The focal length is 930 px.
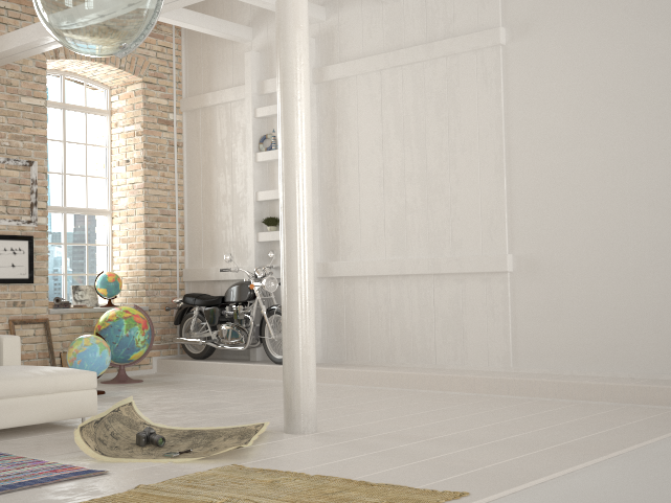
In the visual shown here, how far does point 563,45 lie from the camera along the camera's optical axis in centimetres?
899

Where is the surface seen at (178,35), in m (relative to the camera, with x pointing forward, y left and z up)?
(12.17, 2.07, 2.86)

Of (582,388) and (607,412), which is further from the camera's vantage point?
(582,388)

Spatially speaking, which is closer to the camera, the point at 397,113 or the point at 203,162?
the point at 397,113

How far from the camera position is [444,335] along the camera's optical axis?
31.8 feet

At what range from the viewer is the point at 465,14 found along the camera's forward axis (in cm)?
962

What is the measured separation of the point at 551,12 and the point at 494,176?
1.64 metres

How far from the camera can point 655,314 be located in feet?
27.6

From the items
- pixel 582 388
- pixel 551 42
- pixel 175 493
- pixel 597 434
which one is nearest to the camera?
pixel 175 493

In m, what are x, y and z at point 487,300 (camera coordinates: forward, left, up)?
(9.41, -1.50, -0.49)

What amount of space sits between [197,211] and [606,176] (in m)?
5.38

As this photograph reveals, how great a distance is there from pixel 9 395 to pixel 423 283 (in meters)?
4.75

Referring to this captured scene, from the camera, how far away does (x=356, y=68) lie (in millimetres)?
10379

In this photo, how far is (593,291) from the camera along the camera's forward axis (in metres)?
8.77

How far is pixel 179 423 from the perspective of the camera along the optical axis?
23.5 ft

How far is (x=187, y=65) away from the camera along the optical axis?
12.2m

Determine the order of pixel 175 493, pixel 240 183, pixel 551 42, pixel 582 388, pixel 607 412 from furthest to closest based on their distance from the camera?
pixel 240 183 > pixel 551 42 > pixel 582 388 > pixel 607 412 > pixel 175 493

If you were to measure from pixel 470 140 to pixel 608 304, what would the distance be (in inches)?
84.3

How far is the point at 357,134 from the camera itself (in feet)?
34.2

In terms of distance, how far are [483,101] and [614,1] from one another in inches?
60.2

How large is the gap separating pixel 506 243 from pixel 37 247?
5.13m

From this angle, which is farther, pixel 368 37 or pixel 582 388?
pixel 368 37

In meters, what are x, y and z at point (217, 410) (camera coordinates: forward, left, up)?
(7.89, 1.01, -1.35)
